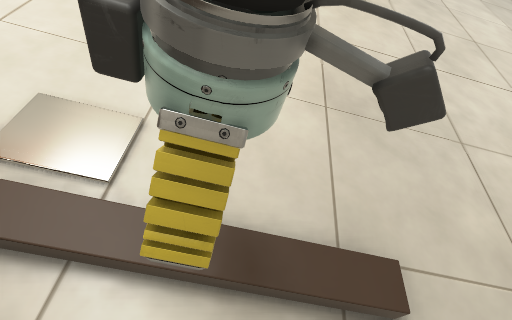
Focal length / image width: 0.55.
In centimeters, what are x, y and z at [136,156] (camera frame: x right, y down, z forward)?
(-16.2, -0.5, 39.0)

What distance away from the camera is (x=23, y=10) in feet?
1.738

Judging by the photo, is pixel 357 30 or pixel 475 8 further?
pixel 475 8

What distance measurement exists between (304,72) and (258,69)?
1.804ft

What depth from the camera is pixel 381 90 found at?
0.383ft

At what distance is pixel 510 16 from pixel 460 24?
1.756ft

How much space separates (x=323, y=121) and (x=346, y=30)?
43.3cm

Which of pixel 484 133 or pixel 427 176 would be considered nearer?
pixel 427 176

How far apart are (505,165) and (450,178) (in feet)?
0.564

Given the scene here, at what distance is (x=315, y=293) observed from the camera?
0.301 metres

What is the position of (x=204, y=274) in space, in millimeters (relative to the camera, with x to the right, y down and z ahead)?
(-51, 114, 287)

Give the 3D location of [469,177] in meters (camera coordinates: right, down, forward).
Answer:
(0.395, 0.032, 0.532)

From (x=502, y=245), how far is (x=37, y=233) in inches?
24.32

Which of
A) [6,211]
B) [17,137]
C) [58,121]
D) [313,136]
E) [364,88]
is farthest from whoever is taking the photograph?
[364,88]

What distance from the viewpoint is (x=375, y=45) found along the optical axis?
0.802 metres

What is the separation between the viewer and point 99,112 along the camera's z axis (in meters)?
0.415

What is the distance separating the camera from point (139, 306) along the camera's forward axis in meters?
0.283

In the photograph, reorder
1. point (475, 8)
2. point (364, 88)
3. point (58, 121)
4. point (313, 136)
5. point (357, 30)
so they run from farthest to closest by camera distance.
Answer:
point (475, 8) → point (357, 30) → point (364, 88) → point (313, 136) → point (58, 121)

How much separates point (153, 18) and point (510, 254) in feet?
1.888

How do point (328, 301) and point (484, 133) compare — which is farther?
point (484, 133)

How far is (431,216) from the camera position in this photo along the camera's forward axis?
449 millimetres

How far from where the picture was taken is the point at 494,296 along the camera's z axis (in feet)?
1.264

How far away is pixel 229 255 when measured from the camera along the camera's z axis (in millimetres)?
305
